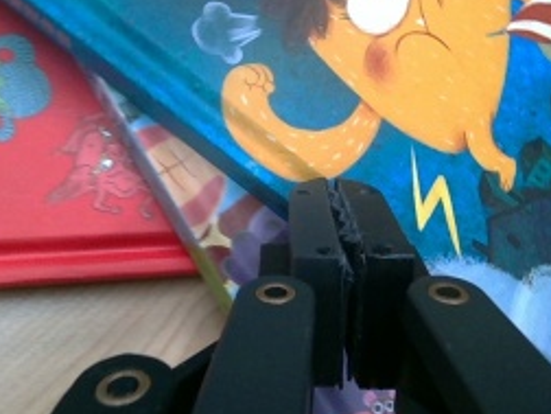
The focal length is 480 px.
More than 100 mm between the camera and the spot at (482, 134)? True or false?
true

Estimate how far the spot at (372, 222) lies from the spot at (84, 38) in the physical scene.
about 69 mm

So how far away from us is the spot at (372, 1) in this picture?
about 129 mm

